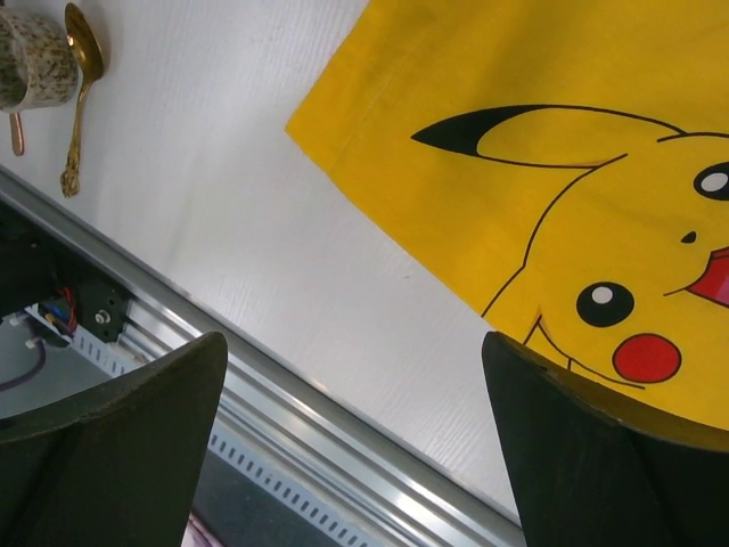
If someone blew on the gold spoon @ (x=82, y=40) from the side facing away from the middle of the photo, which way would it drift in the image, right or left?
Right.

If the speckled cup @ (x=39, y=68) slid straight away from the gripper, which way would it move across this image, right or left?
Left.

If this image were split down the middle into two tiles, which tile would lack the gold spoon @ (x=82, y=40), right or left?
Right.

